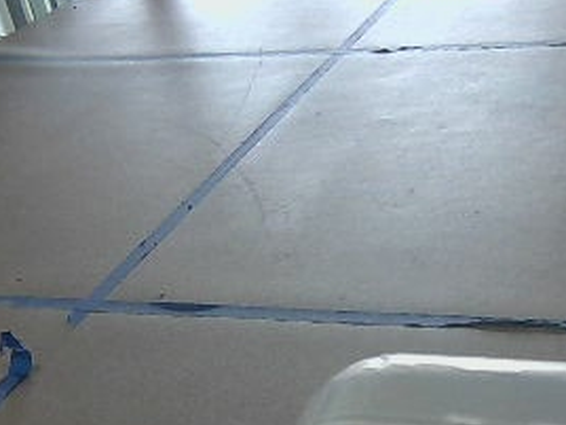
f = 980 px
Which is closest to the camera between the surface at column 136, row 193 and the surface at column 286, row 100?
Answer:
The surface at column 136, row 193.
Which is closest to the camera between the surface at column 36, row 146 and the surface at column 180, row 261?
Answer:
The surface at column 180, row 261.
Which is closest to the camera between the surface at column 136, row 108 and the surface at column 417, row 294?
Answer:
The surface at column 417, row 294.
the depth at the surface at column 17, row 144? [centimetres]
Answer:
78.8 centimeters.
Next, the distance between the surface at column 417, row 294 and the surface at column 17, row 144. [centimetres]
Answer:
41.3 centimeters.
Measure the straight-line distance from the surface at column 180, row 261 to the surface at column 36, row 146. [centimetres]
Answer:
25.7 centimeters.
Between the surface at column 286, row 100 and the surface at column 136, row 193, what's the distance? [centimetres]
Answer:
16.7 centimeters.
